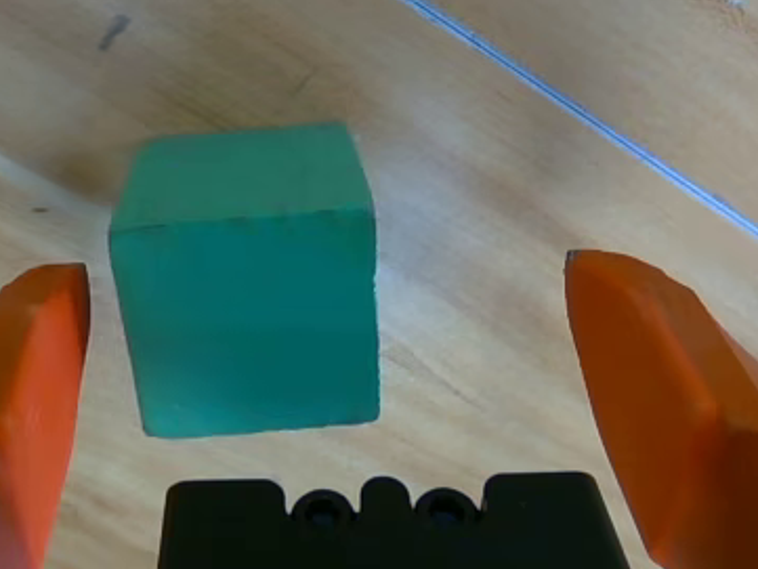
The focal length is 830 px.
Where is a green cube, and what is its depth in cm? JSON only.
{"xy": [244, 236], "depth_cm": 12.4}
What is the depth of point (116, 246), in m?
0.12
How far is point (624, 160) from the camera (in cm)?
16.3
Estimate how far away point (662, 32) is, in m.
0.15
